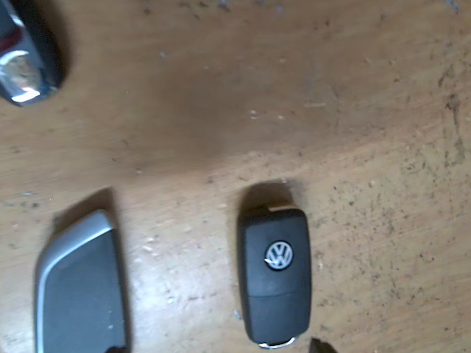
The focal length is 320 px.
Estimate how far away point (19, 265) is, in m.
0.144
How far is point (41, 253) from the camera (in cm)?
13.4
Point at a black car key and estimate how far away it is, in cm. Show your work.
Pixel: (273, 243)
Edges: (271, 207), (279, 347)
Span in pixels = √((279 − 271)² + (347 − 207)²) = 140 px
Real span ≈ 6.5 cm
Distance = focal length × real span / span in pixels = 320 × 6.5 / 140 = 14.9 cm
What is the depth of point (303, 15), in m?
0.140
